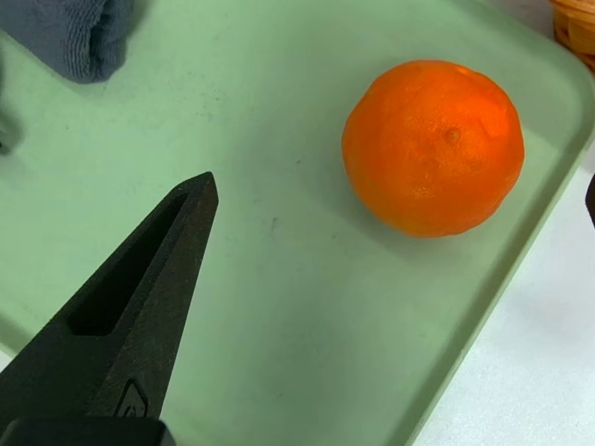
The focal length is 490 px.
> How broad is the orange at pixel [433, 148]? Answer in cm. Format: JSON
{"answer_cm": 6.7}
> what is distance of the green tray at pixel [265, 324] to the camera
Answer in cm. Format: JSON
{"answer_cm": 23.1}
